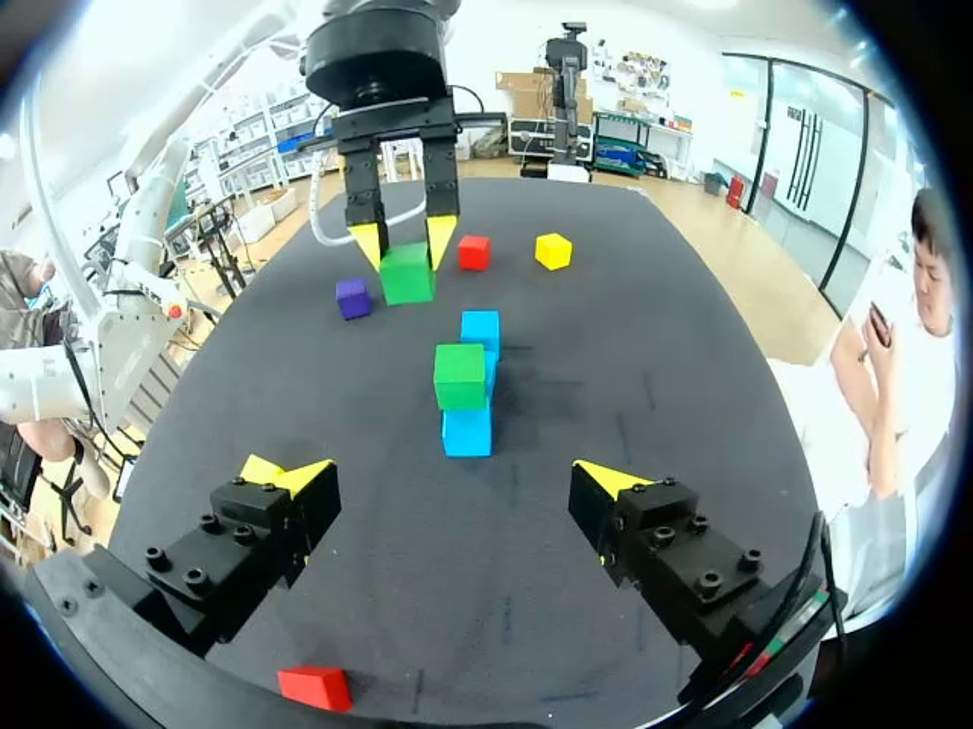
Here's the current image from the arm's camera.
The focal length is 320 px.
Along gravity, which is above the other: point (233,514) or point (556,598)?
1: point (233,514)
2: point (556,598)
1: point (233,514)
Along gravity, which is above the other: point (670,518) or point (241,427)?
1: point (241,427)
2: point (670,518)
2: point (670,518)
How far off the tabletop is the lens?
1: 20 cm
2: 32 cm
1: 20 cm
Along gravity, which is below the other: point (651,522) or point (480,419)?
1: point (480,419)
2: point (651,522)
1: point (480,419)
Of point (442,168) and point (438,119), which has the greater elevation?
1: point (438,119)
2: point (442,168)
1: point (438,119)
